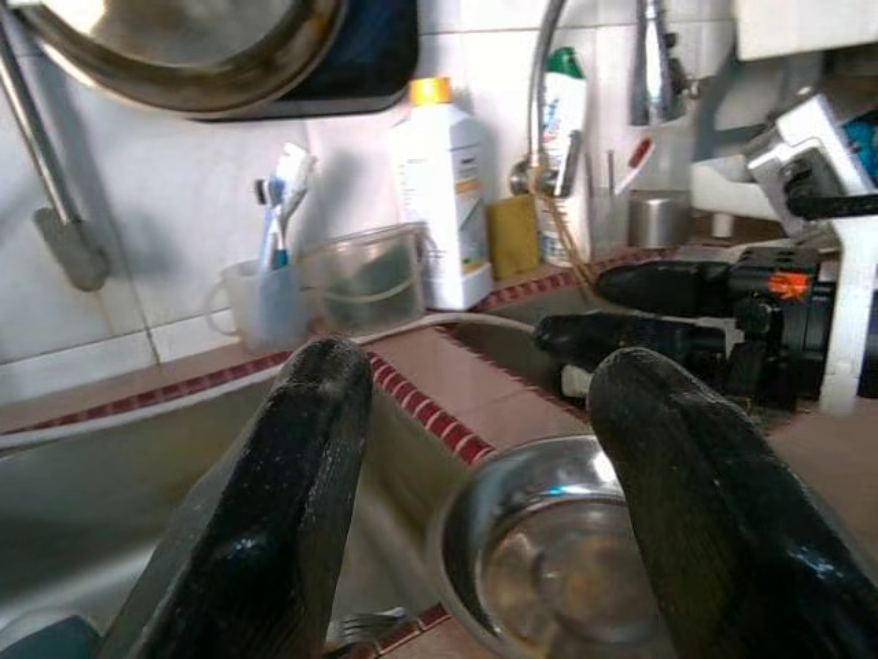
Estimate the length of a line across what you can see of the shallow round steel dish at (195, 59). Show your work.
Physical span ≈ 20.3 cm
Edge pixels: (54, 59), (318, 59)
Span in the image = 318 - 54 = 264 px
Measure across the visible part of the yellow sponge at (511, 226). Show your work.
Physical span ≈ 8.8 cm
Edge pixels: (510, 198), (515, 274)
Span in the image = sqrt((515 - 510)^2 + (274 - 198)^2) = 76 px
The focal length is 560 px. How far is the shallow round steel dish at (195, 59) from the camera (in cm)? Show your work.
Depth = focal length * physical span / span in the image = 560 * 20.3 / 264 = 43.1 cm
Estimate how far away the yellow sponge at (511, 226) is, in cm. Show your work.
Depth = focal length * physical span / span in the image = 560 * 8.8 / 76 = 64.8 cm
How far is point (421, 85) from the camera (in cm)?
52.3
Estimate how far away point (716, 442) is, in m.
0.069
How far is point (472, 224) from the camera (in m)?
0.559
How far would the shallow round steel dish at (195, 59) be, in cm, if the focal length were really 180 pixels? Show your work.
Depth = focal length * physical span / span in the image = 180 * 20.3 / 264 = 13.8 cm
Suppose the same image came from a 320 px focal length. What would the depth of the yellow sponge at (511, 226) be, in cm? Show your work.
Depth = focal length * physical span / span in the image = 320 * 8.8 / 76 = 37.1 cm
